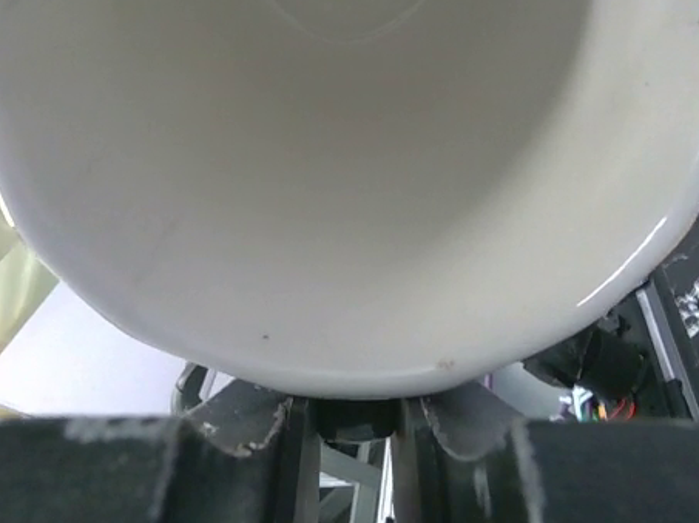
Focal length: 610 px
is the surface at x=573, y=269 more distant from the lens than the surface at x=118, y=371
Yes or no?
Answer:
no
Quick one: depth of the surface at x=614, y=310? Round it. Answer in a sentence.
Answer:
I'd say 0.7 m.
Length of the straight line joining the surface at x=97, y=381 and the surface at x=409, y=287? Round it. Answer in a sentence.
Answer:
I get 2.6 m.
how far away is the surface at x=51, y=321 from the camera in this shot
Round it. Answer in a sentence.
Answer:
Its depth is about 2.5 m.
Estimate how far from the lens the surface at x=97, y=381 is. Round it. Answer in a sentence.
Answer:
It's roughly 2.4 m from the lens.
Checking: how far is the surface at x=409, y=287 from my camera right now? Round it. Answer in a sentence.
Answer:
The depth is 0.1 m.
